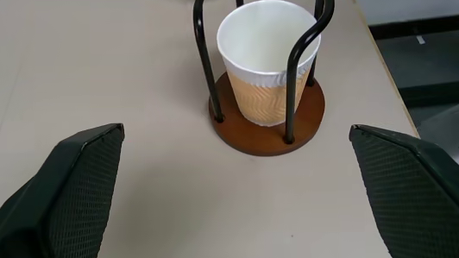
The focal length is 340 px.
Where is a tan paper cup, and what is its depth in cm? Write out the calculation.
Position in the image: (258, 34)
Opposite edges: (240, 110), (274, 0)
Apparent size = √((274 - 240)² + (110 - 0)²) = 115 px
True size ≈ 9.3 cm
Depth = focal length × true size / apparent size = 340 × 9.3 / 115 = 27.5 cm
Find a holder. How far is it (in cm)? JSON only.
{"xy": [247, 137], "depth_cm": 29.8}
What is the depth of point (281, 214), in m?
0.27
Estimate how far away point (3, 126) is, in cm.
36.1
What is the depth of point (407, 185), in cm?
7.6
